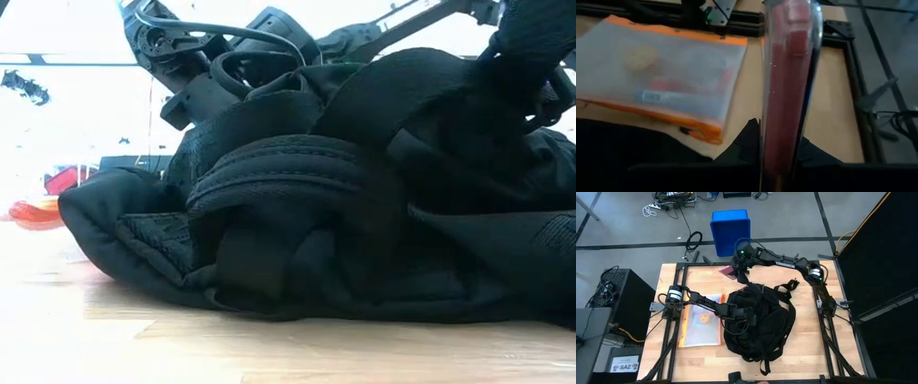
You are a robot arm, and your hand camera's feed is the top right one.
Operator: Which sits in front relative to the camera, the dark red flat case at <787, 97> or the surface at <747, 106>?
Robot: The dark red flat case at <787, 97>
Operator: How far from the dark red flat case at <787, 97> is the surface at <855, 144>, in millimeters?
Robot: Roughly 294 millimeters
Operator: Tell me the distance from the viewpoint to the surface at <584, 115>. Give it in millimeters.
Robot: Roughly 301 millimeters
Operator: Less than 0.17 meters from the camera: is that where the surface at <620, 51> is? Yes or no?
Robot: No
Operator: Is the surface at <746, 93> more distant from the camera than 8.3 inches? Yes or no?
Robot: Yes
